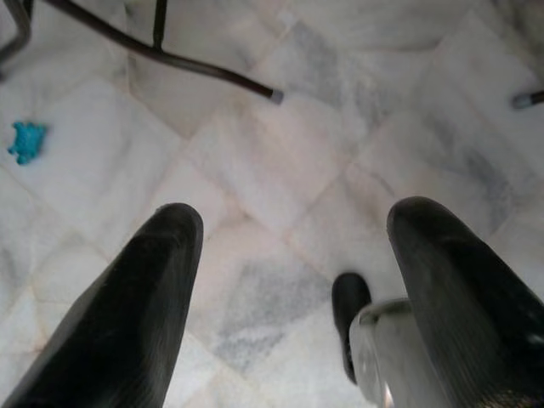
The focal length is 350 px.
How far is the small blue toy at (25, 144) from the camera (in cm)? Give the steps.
Physical size ≈ 8.7 cm
Opposite edges: (22, 164), (30, 122)
Size in pixels = √((30 − 22)² + (164 − 122)²) = 43 px
Distance = focal length × physical size / size in pixels = 350 × 8.7 / 43 = 70.8 cm
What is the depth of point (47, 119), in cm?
71.9
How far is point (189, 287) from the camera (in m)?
0.09
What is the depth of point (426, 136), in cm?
64.3
